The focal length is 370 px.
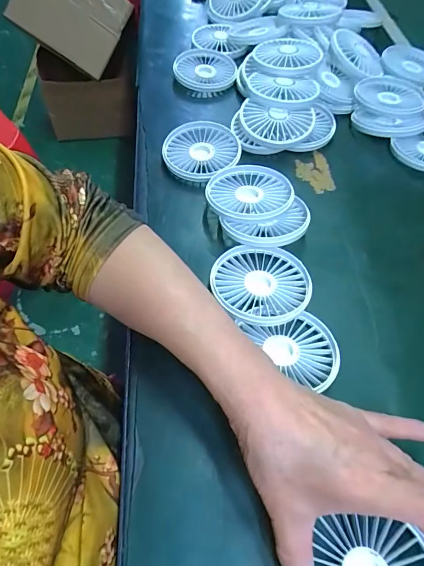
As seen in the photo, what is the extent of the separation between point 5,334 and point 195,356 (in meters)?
0.112

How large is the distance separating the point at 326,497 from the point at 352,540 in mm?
67

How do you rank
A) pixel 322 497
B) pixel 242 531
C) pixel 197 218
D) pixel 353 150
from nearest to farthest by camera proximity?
1. pixel 322 497
2. pixel 242 531
3. pixel 197 218
4. pixel 353 150

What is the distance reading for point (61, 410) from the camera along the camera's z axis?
0.208 metres

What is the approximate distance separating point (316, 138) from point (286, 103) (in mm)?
57

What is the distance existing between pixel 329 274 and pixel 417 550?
0.725 ft

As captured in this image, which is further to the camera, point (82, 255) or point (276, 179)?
point (276, 179)

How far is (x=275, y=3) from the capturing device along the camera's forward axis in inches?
25.29

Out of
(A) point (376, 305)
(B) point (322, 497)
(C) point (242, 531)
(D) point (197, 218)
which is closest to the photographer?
(B) point (322, 497)

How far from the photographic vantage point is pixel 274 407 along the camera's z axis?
21.3 cm

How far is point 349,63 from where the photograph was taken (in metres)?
0.511

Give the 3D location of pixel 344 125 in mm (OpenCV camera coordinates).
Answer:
(173, -207, 480)

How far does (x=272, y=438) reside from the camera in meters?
0.205

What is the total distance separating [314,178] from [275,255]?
13.5 cm

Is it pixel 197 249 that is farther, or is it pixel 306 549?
pixel 197 249

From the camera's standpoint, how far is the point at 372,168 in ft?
1.470

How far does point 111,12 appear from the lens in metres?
1.083

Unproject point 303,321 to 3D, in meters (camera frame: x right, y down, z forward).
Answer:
(0.081, 0.034, 0.323)

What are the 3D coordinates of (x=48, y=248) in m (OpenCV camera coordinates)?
(-0.113, -0.024, 0.252)

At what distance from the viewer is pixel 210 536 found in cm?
24.2

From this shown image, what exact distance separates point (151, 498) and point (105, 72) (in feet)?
4.348

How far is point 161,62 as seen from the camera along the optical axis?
1.789ft

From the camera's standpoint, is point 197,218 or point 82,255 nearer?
point 82,255
